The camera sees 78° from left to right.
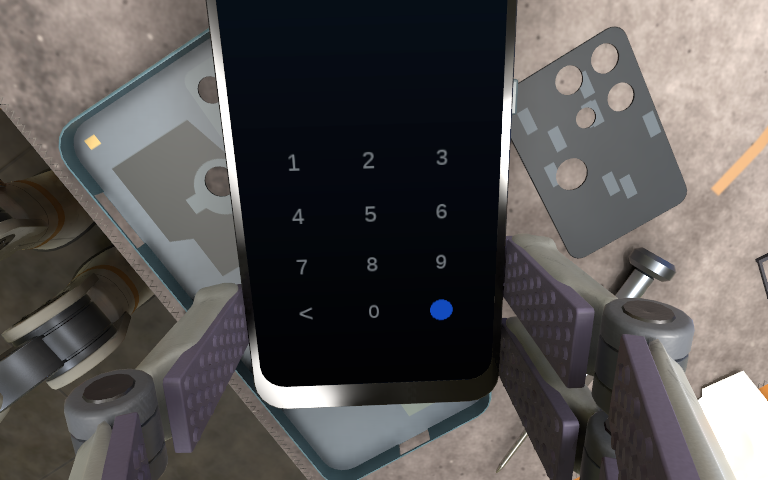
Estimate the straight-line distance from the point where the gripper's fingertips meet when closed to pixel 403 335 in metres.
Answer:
0.013

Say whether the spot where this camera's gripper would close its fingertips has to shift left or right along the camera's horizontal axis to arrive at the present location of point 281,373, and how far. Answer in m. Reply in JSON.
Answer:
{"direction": "left", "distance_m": 0.028}

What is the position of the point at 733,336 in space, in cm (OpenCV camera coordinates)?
(14.0, 3.9, 19.1)

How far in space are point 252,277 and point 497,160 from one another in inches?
2.88

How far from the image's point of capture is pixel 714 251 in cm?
17.9

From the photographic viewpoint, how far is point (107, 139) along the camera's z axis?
0.153 metres

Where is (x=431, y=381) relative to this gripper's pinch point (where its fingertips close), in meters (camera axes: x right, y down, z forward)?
(0.017, 0.018, 0.015)

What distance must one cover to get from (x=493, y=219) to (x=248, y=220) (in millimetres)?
66

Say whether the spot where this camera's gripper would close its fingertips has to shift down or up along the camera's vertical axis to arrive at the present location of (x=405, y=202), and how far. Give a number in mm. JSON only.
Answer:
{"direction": "up", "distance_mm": 35}

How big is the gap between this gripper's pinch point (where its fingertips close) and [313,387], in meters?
0.031

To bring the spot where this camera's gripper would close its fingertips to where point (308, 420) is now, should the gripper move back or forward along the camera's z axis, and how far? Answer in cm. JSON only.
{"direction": "forward", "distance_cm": 6.2}

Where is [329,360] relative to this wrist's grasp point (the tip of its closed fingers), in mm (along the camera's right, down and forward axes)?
(-14, 11, 12)

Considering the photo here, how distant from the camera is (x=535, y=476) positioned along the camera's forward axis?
0.207m

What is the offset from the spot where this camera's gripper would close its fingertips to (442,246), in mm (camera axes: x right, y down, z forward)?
(18, -23, 2)

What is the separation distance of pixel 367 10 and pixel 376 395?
0.348 feet

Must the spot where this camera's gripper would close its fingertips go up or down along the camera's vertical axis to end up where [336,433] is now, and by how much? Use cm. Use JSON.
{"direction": "down", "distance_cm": 5.3}

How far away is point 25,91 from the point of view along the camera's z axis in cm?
14.8

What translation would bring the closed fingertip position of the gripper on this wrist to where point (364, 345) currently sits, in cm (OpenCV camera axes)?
(-0.3, 0.6, 1.1)

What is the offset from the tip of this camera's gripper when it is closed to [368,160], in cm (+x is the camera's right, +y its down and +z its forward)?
(-0.2, -4.5, -0.5)

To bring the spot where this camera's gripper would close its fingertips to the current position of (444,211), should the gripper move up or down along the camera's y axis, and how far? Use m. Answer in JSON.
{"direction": "up", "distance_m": 0.033}
